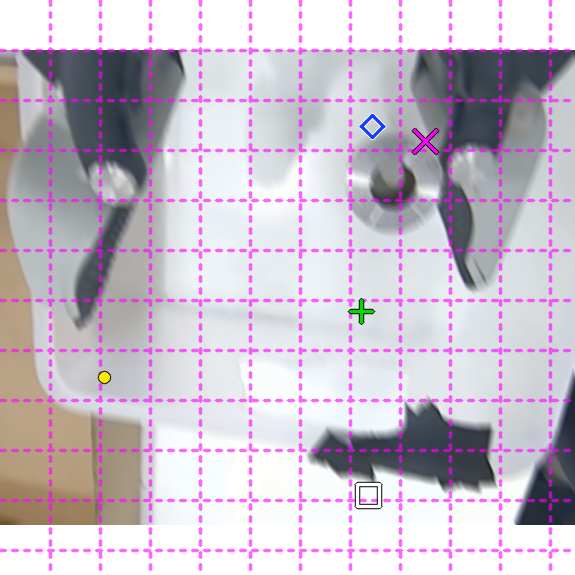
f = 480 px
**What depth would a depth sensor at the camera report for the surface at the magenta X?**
23.6 cm.

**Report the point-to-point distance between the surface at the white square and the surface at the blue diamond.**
22.5 cm.

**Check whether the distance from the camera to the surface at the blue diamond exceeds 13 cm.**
Yes.

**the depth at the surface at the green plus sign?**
26.6 cm.

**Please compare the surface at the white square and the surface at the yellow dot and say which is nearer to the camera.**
The surface at the yellow dot.

